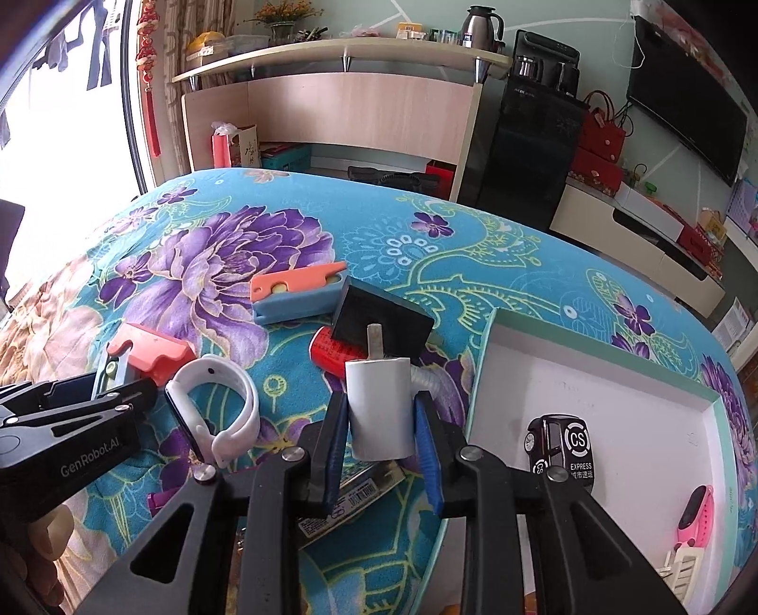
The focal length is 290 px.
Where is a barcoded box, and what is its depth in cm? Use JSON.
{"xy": [360, 492], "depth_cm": 11.4}
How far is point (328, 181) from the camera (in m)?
0.351
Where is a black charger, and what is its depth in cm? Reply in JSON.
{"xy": [403, 321], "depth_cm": 15.2}
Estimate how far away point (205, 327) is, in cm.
17.9
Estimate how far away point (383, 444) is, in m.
0.110
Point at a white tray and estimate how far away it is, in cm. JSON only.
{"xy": [616, 407], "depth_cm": 15.4}
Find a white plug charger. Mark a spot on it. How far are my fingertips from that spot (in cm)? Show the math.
Where the fingertips would meet: at (379, 405), depth ~ 12.9 cm
White plug charger: at (379, 407), depth ~ 11.2 cm
Forward = object depth - fingertip depth = 11.2 - 12.9 = -1.7 cm
Right of the fingertips ~ 0.0 cm
Down from the fingertips ~ -0.4 cm
Total distance = sqrt(forward**2 + right**2 + down**2) = sqrt((-1.7)**2 + 0.0**2 + (-0.4)**2) = 1.7 cm
